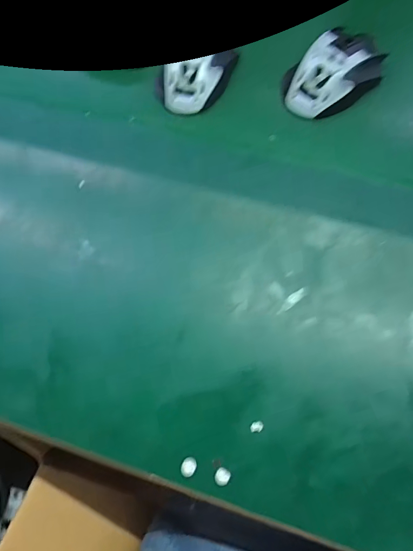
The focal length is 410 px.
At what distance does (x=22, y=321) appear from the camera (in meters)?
0.355

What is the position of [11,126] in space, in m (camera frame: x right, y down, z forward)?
(-0.203, -0.156, 0.425)

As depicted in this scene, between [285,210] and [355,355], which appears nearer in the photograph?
[355,355]

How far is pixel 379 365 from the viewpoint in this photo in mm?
324

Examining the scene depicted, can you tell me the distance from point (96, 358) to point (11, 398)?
75mm

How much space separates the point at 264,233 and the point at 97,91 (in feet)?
0.816

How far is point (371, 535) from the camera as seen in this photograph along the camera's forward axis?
286 millimetres

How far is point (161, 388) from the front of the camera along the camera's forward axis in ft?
1.087

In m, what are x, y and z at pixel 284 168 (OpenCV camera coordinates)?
(0.074, -0.102, 0.388)

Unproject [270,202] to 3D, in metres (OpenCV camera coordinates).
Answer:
(0.059, -0.067, 0.375)

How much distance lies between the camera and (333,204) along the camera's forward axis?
0.367 m

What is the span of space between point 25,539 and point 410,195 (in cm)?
49.2

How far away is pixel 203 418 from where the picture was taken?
1.055ft

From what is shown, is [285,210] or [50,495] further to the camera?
[50,495]

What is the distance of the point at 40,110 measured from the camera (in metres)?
0.433

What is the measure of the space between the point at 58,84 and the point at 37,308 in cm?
25.9

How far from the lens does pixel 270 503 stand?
29.8cm

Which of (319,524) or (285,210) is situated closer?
(319,524)

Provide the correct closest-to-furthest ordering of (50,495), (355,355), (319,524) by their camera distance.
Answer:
(319,524) < (355,355) < (50,495)

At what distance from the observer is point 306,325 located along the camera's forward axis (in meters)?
0.336

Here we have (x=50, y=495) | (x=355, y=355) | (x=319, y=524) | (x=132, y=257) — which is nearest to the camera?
(x=319, y=524)

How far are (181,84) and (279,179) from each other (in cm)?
14.3

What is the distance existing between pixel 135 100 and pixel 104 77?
0.062 metres
